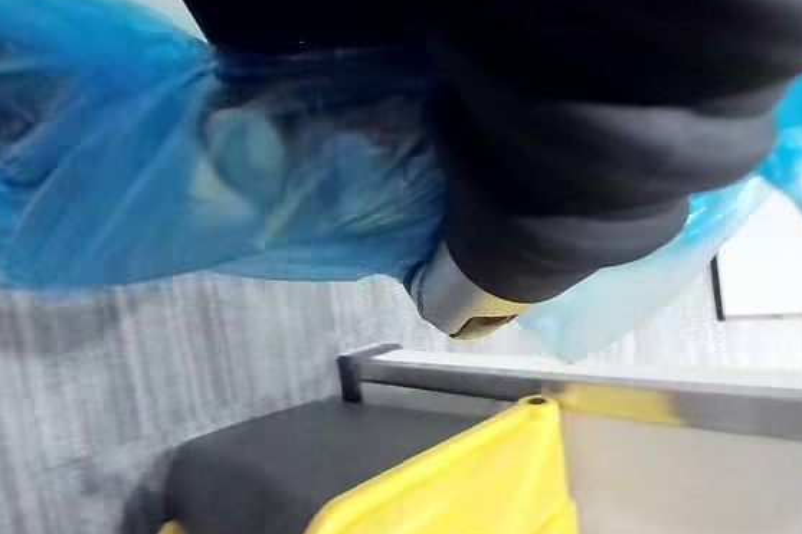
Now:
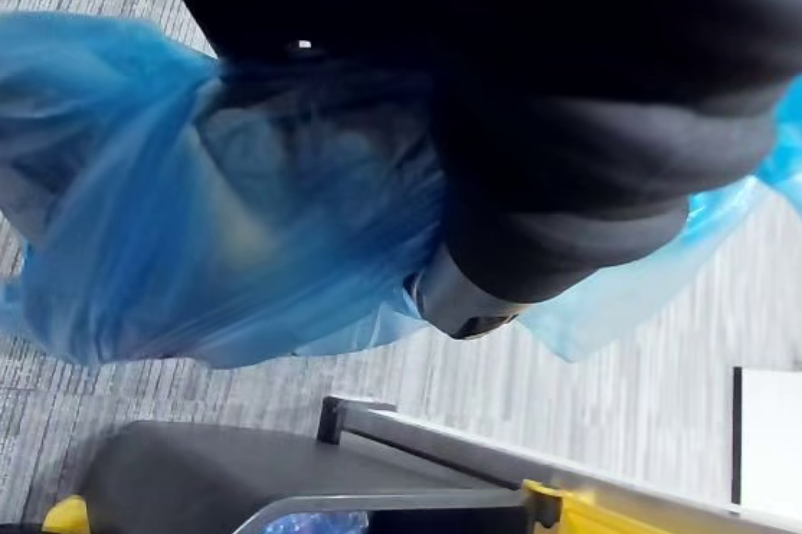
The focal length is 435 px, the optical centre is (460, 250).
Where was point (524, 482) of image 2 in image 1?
[521, 400]
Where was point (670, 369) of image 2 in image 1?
hidden
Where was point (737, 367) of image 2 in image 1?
hidden
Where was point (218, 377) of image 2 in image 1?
[239, 380]
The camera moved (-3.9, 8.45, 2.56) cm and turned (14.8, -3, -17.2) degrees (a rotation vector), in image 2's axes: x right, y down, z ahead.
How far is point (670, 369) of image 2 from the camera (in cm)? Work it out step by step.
Same point in image 1: hidden, so can't triangulate
Estimated depth ~ 152.9 cm
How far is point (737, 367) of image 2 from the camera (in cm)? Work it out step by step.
Same point in image 1: hidden, so can't triangulate
Estimated depth ~ 201.2 cm
